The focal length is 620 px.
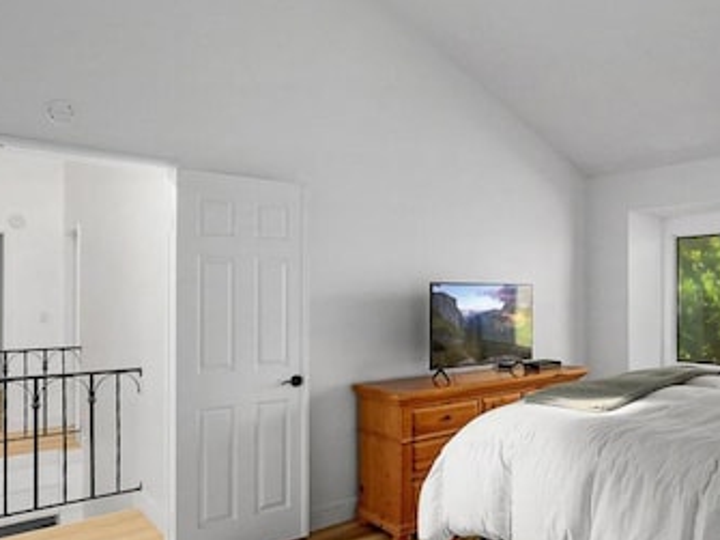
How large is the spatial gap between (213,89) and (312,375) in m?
1.64

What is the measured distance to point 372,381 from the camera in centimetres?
381

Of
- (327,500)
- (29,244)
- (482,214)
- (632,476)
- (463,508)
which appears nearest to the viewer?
(632,476)

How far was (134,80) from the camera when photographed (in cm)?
313

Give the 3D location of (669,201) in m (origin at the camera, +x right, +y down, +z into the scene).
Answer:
(2.32, -0.51, 4.42)

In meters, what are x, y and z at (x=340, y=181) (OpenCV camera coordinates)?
(-0.10, -0.52, 3.74)

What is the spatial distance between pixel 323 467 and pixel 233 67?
2.27 metres

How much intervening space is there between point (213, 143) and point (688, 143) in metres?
3.12

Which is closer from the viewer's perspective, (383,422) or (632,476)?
(632,476)

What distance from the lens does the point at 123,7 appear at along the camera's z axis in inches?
123

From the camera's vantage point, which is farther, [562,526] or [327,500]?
[327,500]

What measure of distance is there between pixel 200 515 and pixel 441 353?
5.06 feet

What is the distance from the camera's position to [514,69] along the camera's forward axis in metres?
4.08

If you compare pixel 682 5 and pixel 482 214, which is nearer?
pixel 682 5

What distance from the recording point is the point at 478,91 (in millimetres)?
4377

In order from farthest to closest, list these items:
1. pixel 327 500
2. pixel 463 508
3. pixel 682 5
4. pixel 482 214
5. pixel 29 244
pixel 29 244 → pixel 482 214 → pixel 327 500 → pixel 682 5 → pixel 463 508

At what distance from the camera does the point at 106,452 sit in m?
4.58

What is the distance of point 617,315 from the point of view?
4.75 metres

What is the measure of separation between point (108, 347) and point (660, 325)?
426 cm

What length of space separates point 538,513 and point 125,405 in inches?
126

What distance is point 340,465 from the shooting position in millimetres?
3693

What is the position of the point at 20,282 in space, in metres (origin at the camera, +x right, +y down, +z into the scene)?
(-3.33, 0.14, 6.65)

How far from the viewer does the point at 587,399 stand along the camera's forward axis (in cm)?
243
